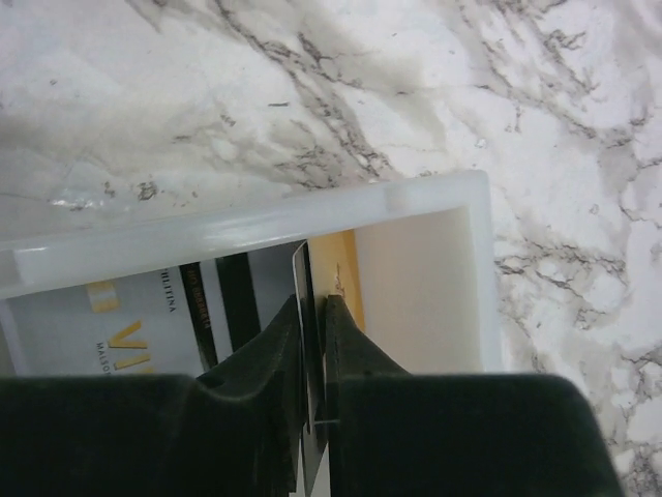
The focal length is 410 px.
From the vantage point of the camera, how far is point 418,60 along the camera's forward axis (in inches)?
7.87

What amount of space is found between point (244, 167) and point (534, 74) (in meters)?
0.177

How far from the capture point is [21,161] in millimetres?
141

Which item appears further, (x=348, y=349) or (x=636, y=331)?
(x=636, y=331)

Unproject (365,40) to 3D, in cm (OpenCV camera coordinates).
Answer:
(1.5, -9.8, 18.8)

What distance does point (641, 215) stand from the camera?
11.12 inches

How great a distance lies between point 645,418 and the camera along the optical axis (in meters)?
0.309

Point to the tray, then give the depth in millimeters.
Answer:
(258, 223), 106 millimeters

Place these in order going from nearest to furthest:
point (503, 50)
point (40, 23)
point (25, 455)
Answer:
point (25, 455)
point (40, 23)
point (503, 50)

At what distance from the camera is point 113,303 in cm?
15.1

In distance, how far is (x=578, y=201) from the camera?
25.5 cm

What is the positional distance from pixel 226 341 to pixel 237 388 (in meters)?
0.102

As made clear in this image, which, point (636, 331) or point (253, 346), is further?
point (636, 331)

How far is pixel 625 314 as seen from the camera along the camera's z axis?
11.25 inches

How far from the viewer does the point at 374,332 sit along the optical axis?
186mm

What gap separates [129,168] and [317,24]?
101mm

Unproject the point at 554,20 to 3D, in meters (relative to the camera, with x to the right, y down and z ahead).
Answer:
(0.129, -0.135, 0.233)
